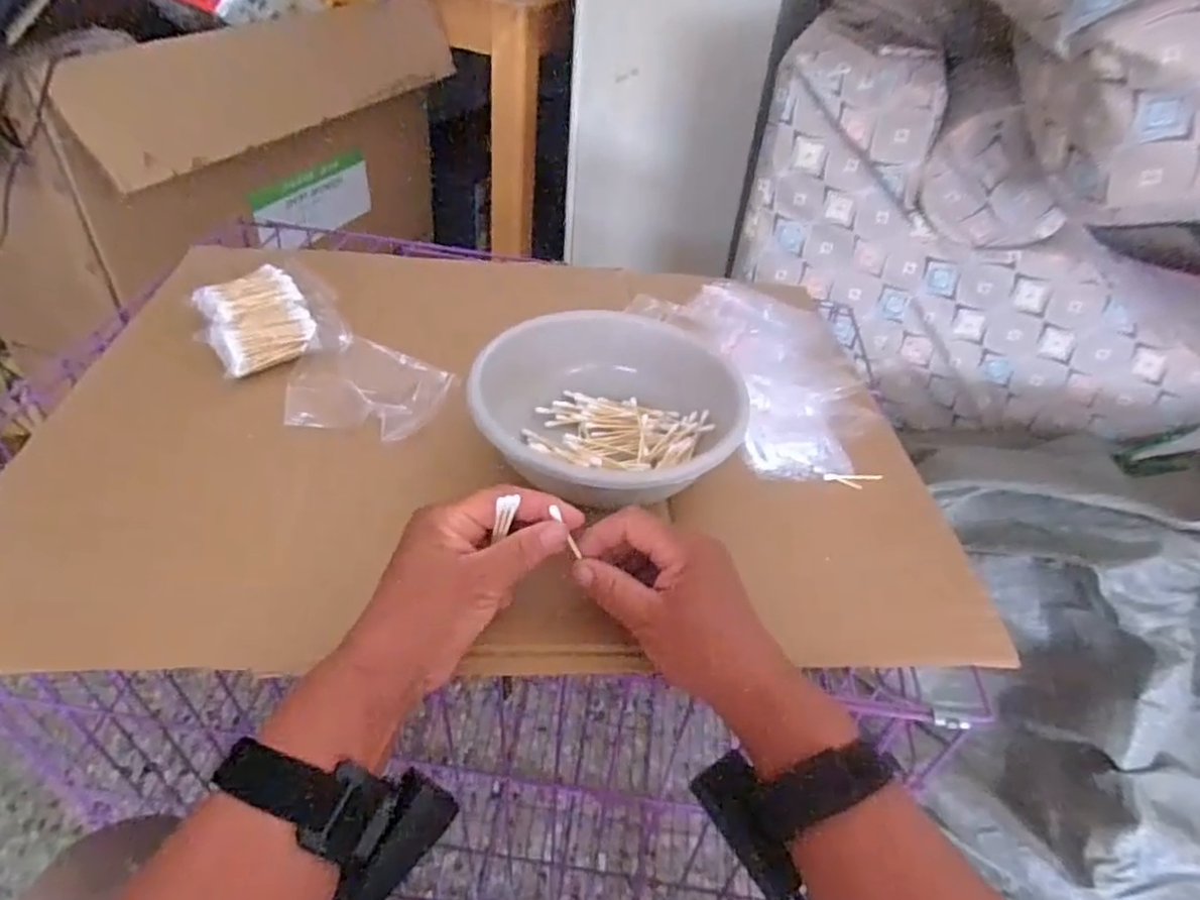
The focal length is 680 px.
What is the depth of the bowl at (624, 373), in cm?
48.7
